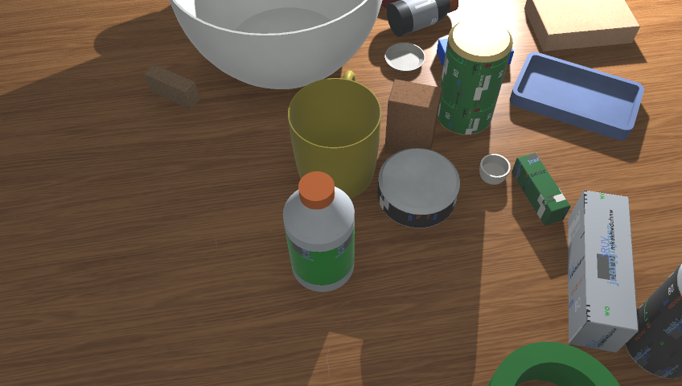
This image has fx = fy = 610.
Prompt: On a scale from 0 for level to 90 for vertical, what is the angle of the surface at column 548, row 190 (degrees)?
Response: Approx. 0 degrees.

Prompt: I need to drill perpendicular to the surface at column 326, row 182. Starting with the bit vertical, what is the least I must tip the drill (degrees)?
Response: Approx. 0 degrees.

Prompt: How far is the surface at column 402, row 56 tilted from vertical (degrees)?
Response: Approx. 90 degrees.

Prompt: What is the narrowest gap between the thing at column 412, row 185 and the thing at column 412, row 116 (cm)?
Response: Approx. 0.8 cm.

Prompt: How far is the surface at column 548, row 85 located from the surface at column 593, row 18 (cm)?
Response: Approx. 12.0 cm.

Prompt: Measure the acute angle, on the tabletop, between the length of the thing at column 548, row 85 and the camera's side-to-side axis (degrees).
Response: Approx. 26 degrees.

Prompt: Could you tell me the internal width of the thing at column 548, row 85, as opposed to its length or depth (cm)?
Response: Approx. 7.1 cm.

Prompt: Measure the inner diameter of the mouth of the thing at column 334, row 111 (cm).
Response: Approx. 9.0 cm.

